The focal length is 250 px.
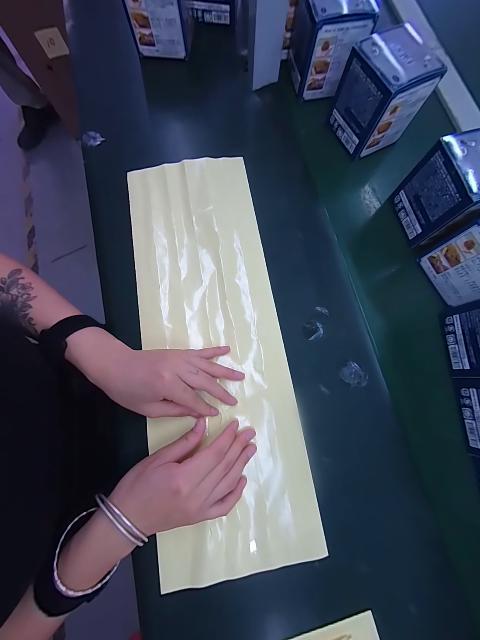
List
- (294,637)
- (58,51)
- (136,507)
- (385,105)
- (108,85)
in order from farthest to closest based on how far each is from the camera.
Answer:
(108,85), (58,51), (385,105), (294,637), (136,507)

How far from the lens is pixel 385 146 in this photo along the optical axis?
0.365 metres

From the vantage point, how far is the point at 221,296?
31.0 centimetres

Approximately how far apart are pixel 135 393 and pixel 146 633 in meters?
0.226

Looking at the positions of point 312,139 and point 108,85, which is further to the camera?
point 108,85

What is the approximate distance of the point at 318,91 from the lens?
14.67 inches

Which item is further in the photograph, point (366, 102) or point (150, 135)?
point (150, 135)

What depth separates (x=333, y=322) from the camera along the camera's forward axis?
11.95 inches

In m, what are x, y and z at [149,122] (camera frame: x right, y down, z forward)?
(-0.404, -0.884, 1.106)

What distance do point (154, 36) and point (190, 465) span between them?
57.0 centimetres

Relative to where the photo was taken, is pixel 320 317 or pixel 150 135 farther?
pixel 150 135

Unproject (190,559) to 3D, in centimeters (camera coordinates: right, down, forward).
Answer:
(-5.1, 24.5, 25.3)

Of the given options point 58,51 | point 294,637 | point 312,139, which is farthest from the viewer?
point 58,51

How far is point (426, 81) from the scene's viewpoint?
287mm

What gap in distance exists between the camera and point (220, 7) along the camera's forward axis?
39.2cm

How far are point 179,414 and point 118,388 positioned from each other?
0.066m

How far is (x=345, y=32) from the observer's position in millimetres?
314

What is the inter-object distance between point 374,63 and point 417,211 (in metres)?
0.173

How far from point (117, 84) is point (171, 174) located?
113.4cm

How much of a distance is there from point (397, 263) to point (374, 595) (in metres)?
0.386

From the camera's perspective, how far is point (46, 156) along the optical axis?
1.221 m

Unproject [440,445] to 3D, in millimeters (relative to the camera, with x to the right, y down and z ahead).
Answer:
(273, 170, 338)

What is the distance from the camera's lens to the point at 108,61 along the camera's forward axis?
3.168ft
